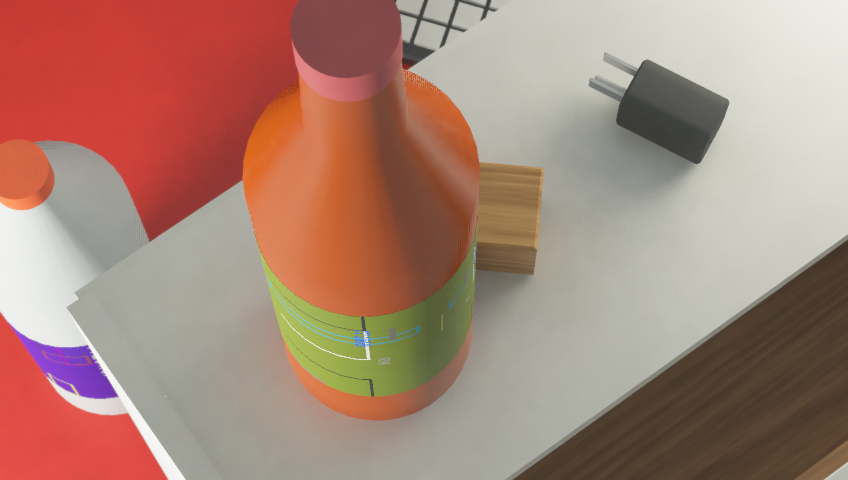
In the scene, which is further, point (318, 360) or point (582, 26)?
point (582, 26)

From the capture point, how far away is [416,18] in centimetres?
134.9

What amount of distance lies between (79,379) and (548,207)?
418 mm

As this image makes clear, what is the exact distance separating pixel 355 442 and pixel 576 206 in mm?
133

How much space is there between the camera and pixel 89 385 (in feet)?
3.996

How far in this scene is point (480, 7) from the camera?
1.351 m

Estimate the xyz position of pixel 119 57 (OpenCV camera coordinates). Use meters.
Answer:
(-0.193, -0.116, 1.358)

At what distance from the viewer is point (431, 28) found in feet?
4.409

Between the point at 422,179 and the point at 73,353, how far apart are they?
53.9 cm

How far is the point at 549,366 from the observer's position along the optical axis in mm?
858

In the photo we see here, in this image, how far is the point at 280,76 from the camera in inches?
53.27

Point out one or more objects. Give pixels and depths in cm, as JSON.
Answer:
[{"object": "cube", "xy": [508, 217], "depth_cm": 84.1}, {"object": "charger", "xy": [665, 107], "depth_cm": 86.2}]

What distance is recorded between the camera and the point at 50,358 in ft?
3.841

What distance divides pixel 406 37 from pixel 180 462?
547mm

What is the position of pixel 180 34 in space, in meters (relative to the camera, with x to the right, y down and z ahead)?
(-0.155, -0.131, 1.363)

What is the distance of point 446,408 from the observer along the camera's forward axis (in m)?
0.853

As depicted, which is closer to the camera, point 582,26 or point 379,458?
point 379,458

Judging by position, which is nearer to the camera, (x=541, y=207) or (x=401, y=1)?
(x=541, y=207)
